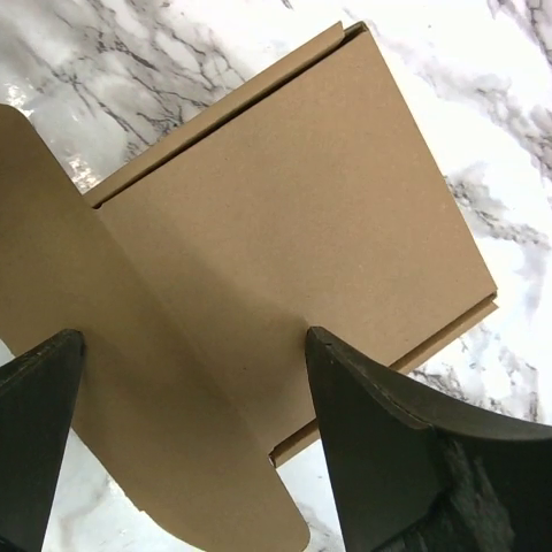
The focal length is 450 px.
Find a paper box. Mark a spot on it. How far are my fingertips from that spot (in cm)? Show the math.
Where the fingertips would meet: pixel (191, 338), depth ≈ 14.9 cm
Paper box: pixel (299, 196), depth ≈ 14.5 cm
Ahead = object depth − fingertip depth = 14.5 − 14.9 = -0.4 cm
Right of the fingertips ≈ 3.5 cm
Down from the fingertips ≈ -4.6 cm
Distance = √(ahead² + right² + down²) = √((-0.4)² + 3.5² + (-4.6)²) = 5.8 cm
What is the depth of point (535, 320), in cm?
26.2
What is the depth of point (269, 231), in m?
0.145
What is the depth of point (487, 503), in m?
0.056
